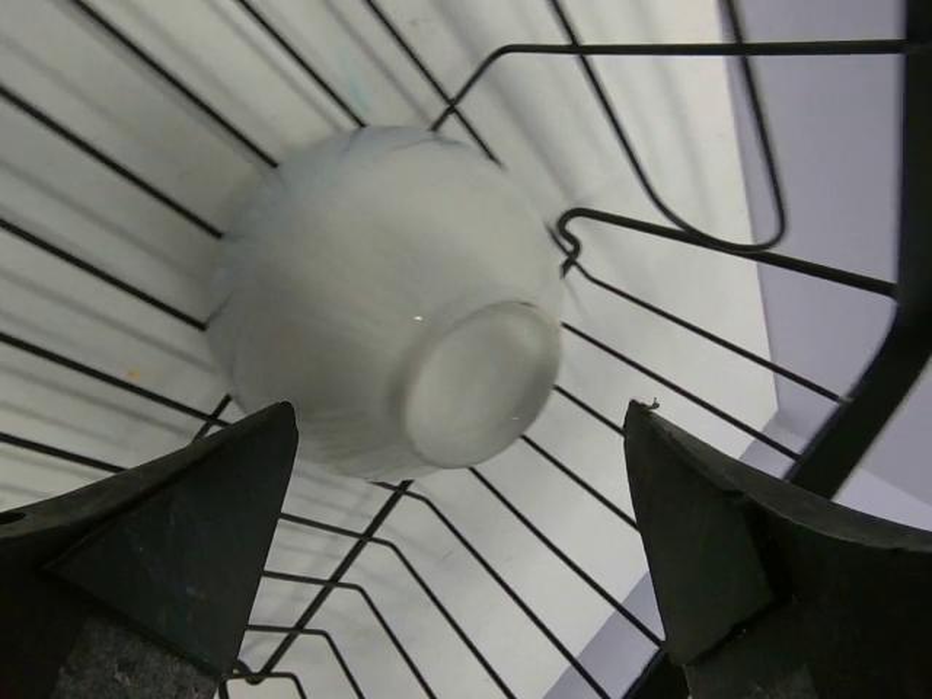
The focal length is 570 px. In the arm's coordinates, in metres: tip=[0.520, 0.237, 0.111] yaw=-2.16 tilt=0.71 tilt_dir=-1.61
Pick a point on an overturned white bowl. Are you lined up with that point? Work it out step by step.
Overturned white bowl: pixel (382, 338)
Where the gripper would land, going straight down: (441, 403)
Offset right in the image ≈ -0.011 m
Offset up in the image ≈ 0.020 m
Image right, in the arm's axes = (cos(yaw), sin(yaw)) = (cos(-2.16), sin(-2.16)) = (-0.556, -0.831)
Image up, in the arm's axes = (-sin(yaw), cos(yaw)) = (0.831, -0.556)
Move = offset right * image right + offset up * image up = -0.011 * (-0.556, -0.831) + 0.020 * (0.831, -0.556) = (0.023, -0.002) m
New position = tip + move = (0.520, 0.237) + (0.023, -0.002) = (0.543, 0.235) m
Distance to move = sqrt(0.023^2 + (-0.002)^2) = 0.023 m
Lined up (within 0.02 m)? 0.023 >= 0.02, so no
